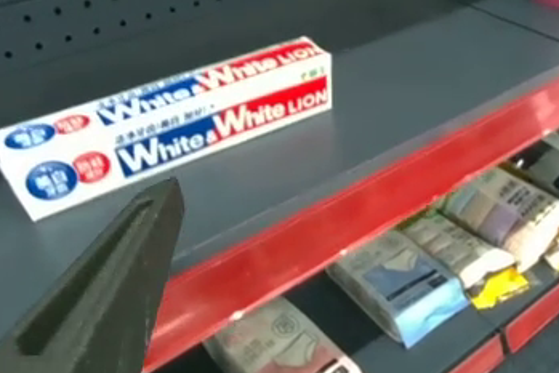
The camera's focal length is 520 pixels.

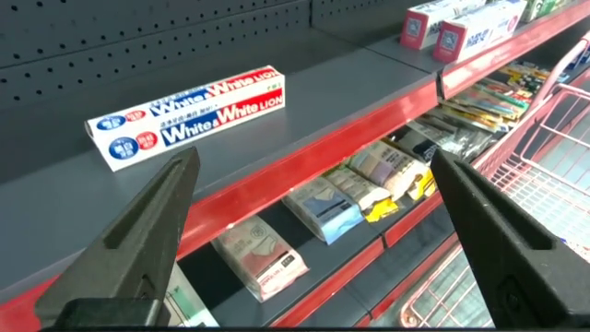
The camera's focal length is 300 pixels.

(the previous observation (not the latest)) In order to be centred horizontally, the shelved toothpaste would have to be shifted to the right.
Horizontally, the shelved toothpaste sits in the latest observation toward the left.
